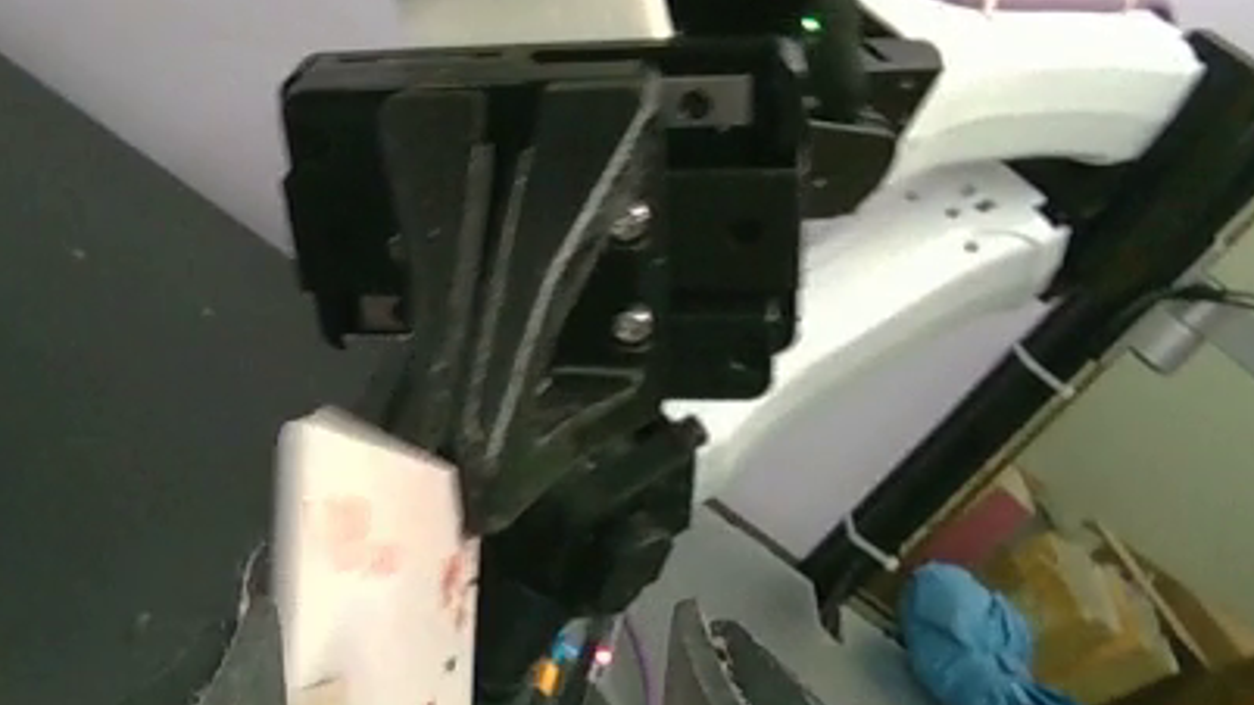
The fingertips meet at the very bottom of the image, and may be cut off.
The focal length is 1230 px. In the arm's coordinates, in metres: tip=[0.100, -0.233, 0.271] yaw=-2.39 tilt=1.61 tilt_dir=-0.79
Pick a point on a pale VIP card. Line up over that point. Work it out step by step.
Pale VIP card: at (379, 566)
Where the gripper would land: below the image
Offset right in the image ≈ -0.001 m
Offset up in the image ≈ 0.031 m
Image right, in the arm's axes = (cos(yaw), sin(yaw)) = (cos(-2.39), sin(-2.39)) = (-0.731, -0.683)
Image up, in the arm's axes = (-sin(yaw), cos(yaw)) = (0.683, -0.731)
Move = offset right × image right + offset up × image up = -0.001 × (-0.731, -0.683) + 0.031 × (0.683, -0.731) = (0.022, -0.022) m
Goal = tip + move = (0.100, -0.233) + (0.022, -0.022) = (0.122, -0.255) m
Distance to move = √(0.022² + (-0.022)²) = 0.031 m
Lined up to begin with (within 0.02 m)? 0.031 ≥ 0.02, so no
